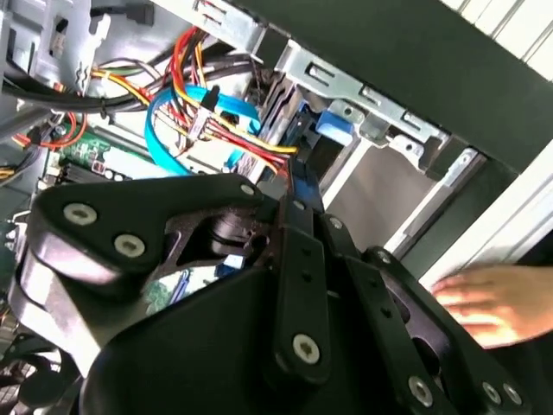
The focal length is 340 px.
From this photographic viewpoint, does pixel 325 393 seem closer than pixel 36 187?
Yes

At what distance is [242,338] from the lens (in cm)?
6.9

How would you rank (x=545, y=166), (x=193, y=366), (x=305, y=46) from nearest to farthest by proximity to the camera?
1. (x=193, y=366)
2. (x=305, y=46)
3. (x=545, y=166)

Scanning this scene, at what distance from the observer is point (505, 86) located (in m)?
0.135

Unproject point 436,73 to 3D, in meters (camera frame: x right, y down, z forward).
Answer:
(0.062, -0.051, 0.131)

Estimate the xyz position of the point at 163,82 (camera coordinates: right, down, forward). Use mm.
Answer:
(-76, -84, 232)

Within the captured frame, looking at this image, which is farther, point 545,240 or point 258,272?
point 545,240

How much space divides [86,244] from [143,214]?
1.7 cm

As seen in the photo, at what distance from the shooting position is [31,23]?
0.832 feet

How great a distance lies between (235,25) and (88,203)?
0.281 feet

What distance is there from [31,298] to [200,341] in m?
0.042

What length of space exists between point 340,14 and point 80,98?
7.68 inches

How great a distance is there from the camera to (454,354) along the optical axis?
0.091m

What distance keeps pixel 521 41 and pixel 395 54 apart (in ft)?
0.812

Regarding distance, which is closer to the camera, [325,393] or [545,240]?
[325,393]

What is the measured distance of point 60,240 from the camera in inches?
2.56

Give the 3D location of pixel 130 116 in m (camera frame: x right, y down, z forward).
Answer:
(-0.126, -0.078, 0.297)

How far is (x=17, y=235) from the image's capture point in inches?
12.35

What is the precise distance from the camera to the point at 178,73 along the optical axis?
0.492ft

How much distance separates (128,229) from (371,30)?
107 millimetres

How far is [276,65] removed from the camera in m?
0.132

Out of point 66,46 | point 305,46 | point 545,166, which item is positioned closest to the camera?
point 305,46

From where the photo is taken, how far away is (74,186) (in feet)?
0.253
